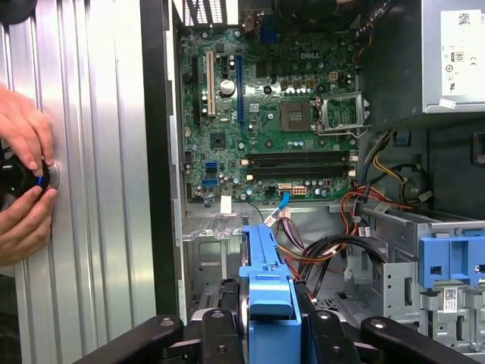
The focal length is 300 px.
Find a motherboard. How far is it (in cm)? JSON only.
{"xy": [273, 105], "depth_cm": 41.7}
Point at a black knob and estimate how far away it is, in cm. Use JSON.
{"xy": [17, 178], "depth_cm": 39.3}
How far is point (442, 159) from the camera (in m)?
0.400
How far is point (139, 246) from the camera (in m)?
0.444
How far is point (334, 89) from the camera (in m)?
0.416
